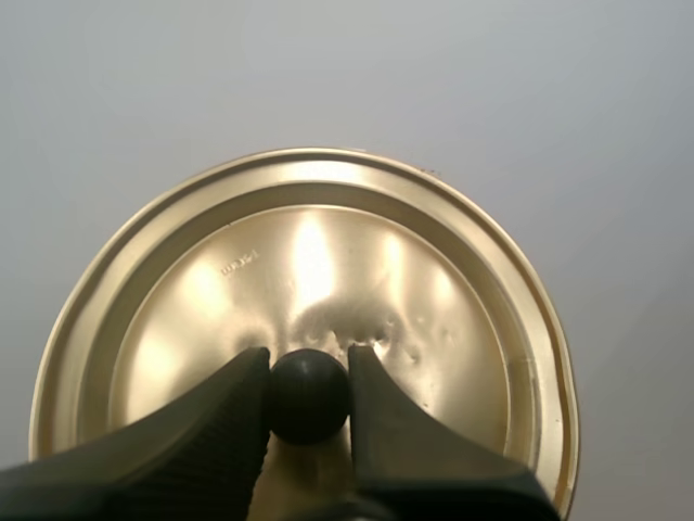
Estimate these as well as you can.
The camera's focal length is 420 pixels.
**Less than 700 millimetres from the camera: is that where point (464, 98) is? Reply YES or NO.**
YES

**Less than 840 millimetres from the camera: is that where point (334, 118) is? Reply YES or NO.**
YES

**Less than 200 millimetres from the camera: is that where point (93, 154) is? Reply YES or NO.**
NO

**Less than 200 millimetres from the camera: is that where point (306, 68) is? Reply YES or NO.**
NO

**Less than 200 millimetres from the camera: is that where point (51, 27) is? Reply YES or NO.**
NO

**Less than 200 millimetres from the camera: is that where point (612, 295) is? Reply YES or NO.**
NO

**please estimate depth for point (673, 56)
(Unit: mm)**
385 millimetres

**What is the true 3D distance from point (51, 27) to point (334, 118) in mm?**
237 millimetres

